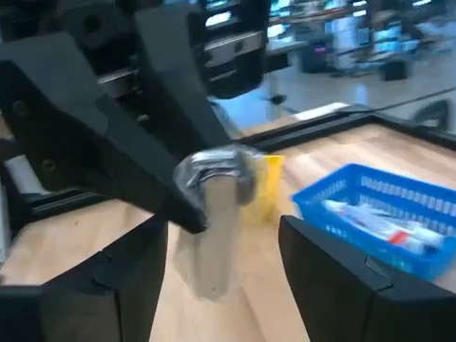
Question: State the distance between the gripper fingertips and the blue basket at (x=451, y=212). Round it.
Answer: 0.32 meters

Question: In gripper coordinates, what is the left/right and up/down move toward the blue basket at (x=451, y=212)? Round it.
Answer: 0.24 meters to the right; 0.09 meters down

